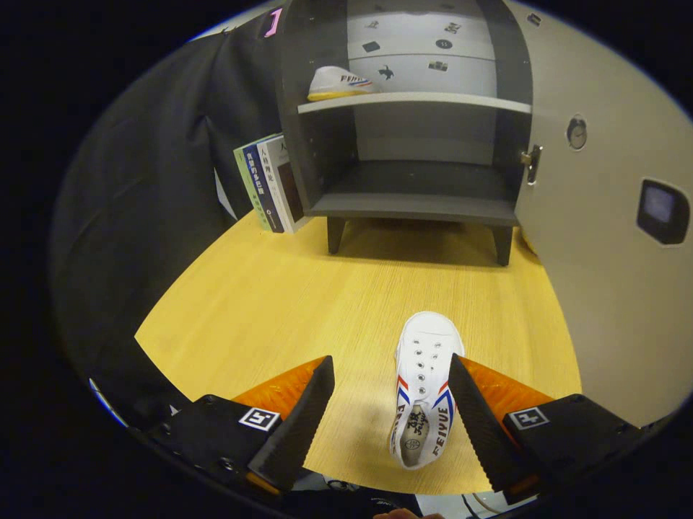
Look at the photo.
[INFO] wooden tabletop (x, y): (275, 303)
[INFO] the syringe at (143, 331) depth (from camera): No syringe in view.
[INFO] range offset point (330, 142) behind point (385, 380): 146 millimeters.
